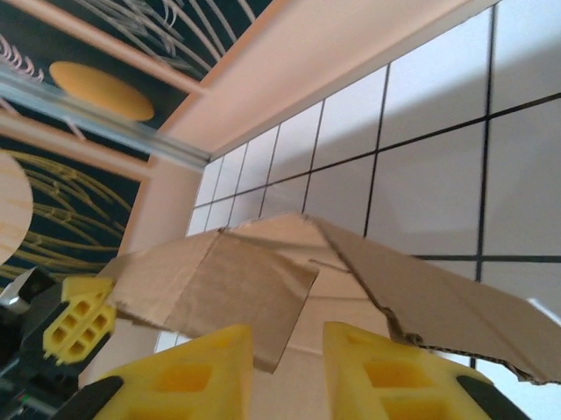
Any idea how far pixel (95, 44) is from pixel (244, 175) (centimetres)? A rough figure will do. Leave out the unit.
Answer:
28
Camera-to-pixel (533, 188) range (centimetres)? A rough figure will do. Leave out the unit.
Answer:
20
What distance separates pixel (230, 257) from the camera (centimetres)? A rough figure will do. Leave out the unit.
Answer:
14
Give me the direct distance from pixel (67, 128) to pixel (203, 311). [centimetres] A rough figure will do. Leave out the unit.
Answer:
71
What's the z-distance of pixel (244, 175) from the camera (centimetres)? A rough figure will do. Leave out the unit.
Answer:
56
